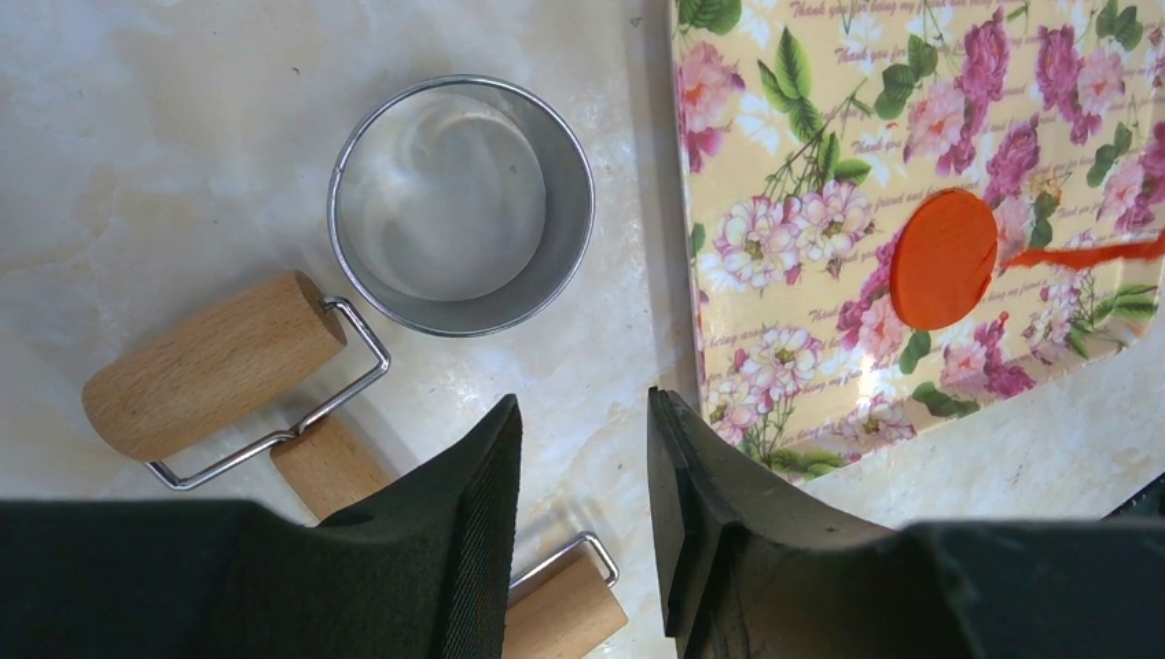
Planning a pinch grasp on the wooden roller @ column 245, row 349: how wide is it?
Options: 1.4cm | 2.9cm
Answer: 2.9cm
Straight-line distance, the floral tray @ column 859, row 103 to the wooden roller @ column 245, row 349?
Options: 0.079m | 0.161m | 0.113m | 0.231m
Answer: 0.231m
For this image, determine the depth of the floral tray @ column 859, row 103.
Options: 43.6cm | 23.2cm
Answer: 23.2cm
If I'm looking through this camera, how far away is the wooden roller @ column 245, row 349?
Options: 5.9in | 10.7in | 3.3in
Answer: 5.9in
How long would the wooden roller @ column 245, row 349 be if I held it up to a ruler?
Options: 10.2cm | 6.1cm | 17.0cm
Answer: 6.1cm
